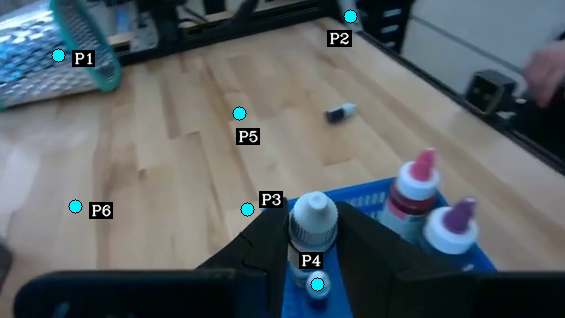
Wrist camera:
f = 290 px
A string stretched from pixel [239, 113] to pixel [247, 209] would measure 0.177 metres.
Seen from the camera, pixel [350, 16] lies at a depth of 0.615 metres.
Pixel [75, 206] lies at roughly 0.337 metres from the camera.
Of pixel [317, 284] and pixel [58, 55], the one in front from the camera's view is pixel [317, 284].
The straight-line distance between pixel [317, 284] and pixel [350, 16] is 0.585 metres.
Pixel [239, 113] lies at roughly 0.439 metres from the camera.
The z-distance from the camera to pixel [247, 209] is 0.317 metres.
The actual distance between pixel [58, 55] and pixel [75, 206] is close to 0.262 metres.
